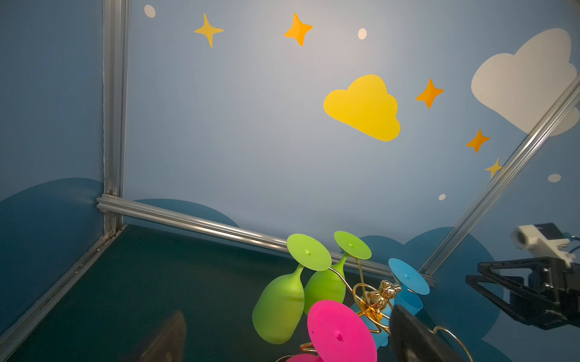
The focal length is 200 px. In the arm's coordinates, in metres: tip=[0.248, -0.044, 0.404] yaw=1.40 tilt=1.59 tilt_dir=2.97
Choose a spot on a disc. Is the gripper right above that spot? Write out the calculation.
Disc: pixel (309, 252)
Spot straight below the gripper: below the picture
Offset right in the picture: about 0.081 m
Offset up in the picture: about 0.191 m
Picture right, in the arm's axes = (cos(yaw), sin(yaw)) = (cos(1.40), sin(1.40)) = (0.170, 0.985)
Picture up, in the arm's axes = (-sin(yaw), cos(yaw)) = (-0.985, 0.170)
Move = offset right * picture right + offset up * picture up = 0.081 * (0.170, 0.985) + 0.191 * (-0.985, 0.170) = (-0.174, 0.112) m
New position = tip + move = (0.248, -0.044) + (-0.174, 0.112) = (0.074, 0.068) m
Distance to move = sqrt((-0.174)^2 + 0.112^2) = 0.207 m
Lined up (within 0.02 m)? 0.207 >= 0.02, so no
